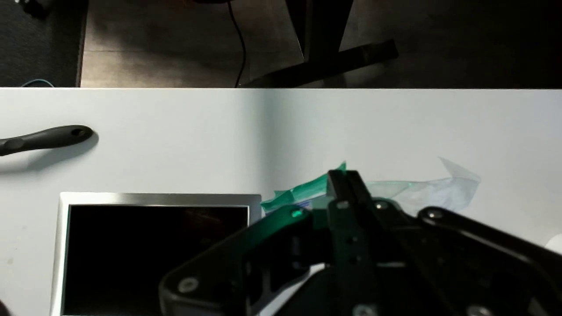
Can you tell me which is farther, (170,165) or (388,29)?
(388,29)

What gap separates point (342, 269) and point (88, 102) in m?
0.50

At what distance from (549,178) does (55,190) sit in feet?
2.27

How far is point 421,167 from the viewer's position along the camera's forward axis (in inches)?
17.57

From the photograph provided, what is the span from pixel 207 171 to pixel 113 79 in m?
1.12

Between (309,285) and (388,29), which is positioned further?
(388,29)

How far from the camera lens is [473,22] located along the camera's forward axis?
1.34m

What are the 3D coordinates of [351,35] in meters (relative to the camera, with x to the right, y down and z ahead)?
(0.283, -0.516, 1.341)

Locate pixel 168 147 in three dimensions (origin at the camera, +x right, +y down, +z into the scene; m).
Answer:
(-0.165, -0.017, 0.461)

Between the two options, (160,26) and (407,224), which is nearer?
(407,224)

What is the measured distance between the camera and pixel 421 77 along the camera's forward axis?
1.32 m

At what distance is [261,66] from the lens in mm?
1328

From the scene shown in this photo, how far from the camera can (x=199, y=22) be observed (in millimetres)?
1361

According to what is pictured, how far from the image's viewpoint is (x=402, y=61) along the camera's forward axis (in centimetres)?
132.6

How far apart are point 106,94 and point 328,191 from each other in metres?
0.44

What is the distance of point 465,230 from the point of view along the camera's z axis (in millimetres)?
110

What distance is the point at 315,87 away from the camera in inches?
52.35
